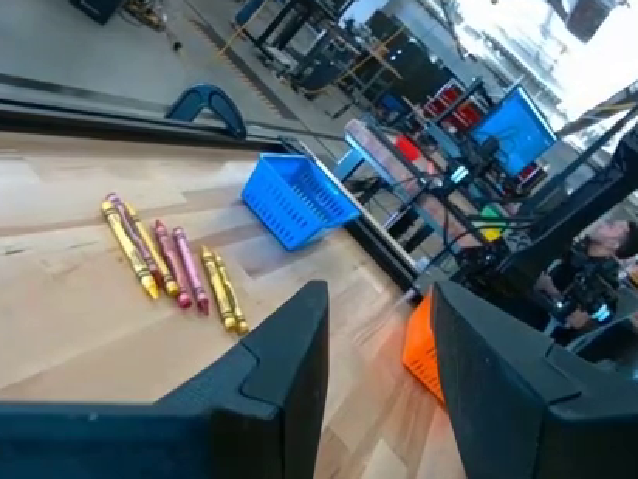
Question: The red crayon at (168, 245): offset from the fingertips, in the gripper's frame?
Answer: Left: 0.149 m; down: 0.100 m; forward: 0.271 m

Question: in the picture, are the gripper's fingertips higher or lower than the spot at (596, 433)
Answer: Higher

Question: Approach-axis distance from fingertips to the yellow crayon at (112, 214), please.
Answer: Roughly 0.257 m

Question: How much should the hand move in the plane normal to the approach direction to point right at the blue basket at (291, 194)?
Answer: Left: 0.065 m; down: 0.105 m

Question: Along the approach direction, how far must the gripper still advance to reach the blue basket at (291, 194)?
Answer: Roughly 0.428 m

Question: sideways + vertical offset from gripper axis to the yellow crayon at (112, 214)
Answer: Left: 0.183 m; down: 0.069 m

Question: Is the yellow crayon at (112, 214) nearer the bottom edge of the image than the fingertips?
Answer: No

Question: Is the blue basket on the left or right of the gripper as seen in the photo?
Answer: Left

